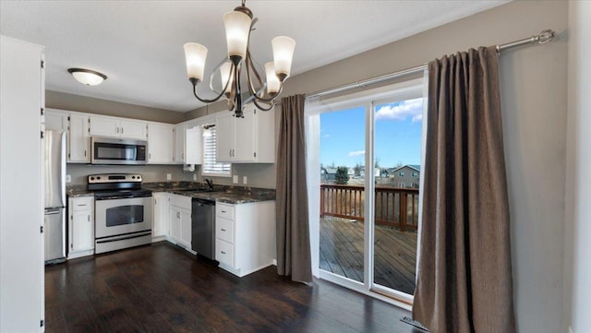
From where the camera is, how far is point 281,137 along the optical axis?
316 centimetres

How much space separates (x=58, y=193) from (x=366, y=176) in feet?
13.4

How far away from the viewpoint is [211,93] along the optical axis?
423cm

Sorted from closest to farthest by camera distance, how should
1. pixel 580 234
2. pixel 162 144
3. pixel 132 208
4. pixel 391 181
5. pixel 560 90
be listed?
pixel 580 234
pixel 560 90
pixel 391 181
pixel 132 208
pixel 162 144

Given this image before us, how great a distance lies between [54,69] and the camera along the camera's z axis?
10.4ft

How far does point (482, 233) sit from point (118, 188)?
17.4ft

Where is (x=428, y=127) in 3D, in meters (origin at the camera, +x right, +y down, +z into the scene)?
(1.07, -0.31, 2.03)

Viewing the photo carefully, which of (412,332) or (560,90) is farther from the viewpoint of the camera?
(412,332)

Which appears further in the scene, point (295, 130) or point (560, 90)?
point (295, 130)

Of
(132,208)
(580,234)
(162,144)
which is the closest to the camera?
(580,234)

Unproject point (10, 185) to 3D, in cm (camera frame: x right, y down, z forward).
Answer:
(-201, 14, 179)

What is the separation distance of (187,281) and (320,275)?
5.14 feet

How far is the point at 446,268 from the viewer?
1.88 m

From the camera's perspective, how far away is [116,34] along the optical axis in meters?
2.33

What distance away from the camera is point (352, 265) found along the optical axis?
299 cm

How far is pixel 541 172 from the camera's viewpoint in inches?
66.8

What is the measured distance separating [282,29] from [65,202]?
380cm

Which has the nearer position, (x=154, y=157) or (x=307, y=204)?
(x=307, y=204)

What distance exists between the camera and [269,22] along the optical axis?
2119mm

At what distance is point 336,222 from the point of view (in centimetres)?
305

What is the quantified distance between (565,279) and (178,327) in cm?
280

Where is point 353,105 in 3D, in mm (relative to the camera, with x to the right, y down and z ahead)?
(641, -676, 2816)

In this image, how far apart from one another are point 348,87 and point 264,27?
1014 millimetres
